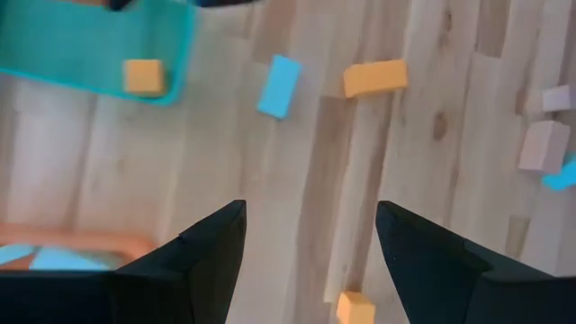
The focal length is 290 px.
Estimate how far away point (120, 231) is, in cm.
29.2
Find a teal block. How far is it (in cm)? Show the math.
Pixel: (274, 100)
Endpoints: (271, 114), (289, 58)
Span in the image = √((289 - 271)² + (114 - 58)²) = 59 px
True span ≈ 6.1 cm
Distance = focal length · true span / span in the image = 290 · 6.1 / 59 = 30.0 cm
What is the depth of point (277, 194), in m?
0.319
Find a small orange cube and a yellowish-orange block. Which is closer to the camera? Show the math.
Small orange cube: pixel (142, 70), depth ≈ 26.7 cm
Yellowish-orange block: pixel (379, 76), depth ≈ 30.4 cm
Compare the depths: 26.7 < 30.4
Answer: small orange cube
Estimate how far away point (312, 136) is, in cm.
32.4
